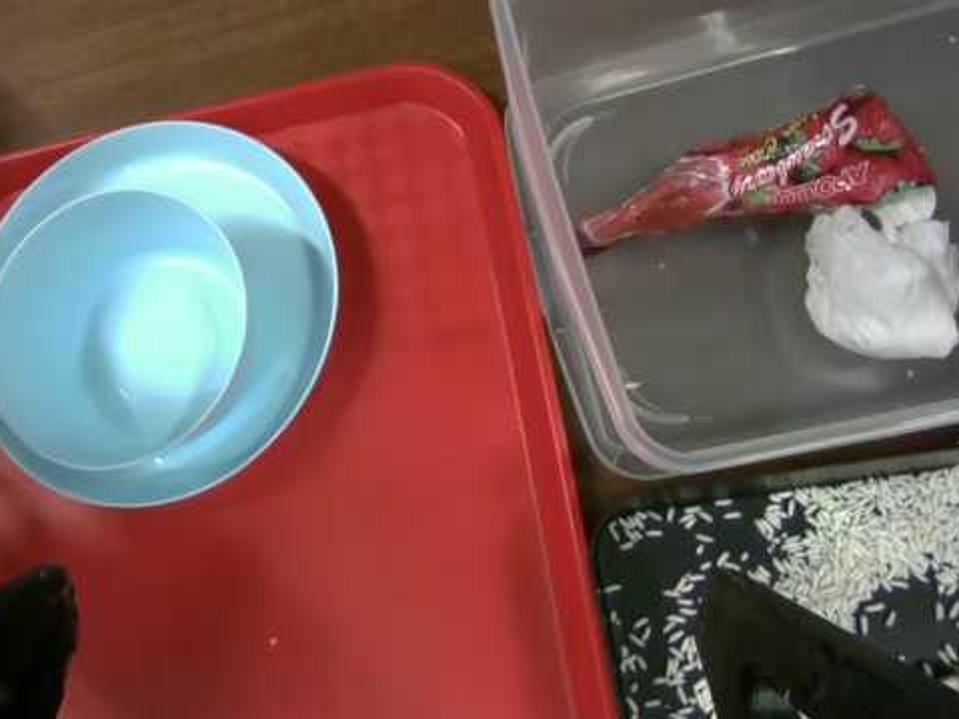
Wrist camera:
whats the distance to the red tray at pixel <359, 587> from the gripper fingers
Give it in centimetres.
18.9 centimetres.
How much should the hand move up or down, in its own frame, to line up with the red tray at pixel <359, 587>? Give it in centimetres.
13.0 centimetres down.
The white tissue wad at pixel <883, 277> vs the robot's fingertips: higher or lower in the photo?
Higher.
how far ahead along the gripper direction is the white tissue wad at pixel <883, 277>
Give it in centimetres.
15.3 centimetres.
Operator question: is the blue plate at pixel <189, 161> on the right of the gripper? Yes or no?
No.
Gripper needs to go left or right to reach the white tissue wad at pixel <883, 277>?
Right.
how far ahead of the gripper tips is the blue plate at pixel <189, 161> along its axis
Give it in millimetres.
260 millimetres.
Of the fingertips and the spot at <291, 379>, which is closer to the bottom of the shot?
The fingertips.
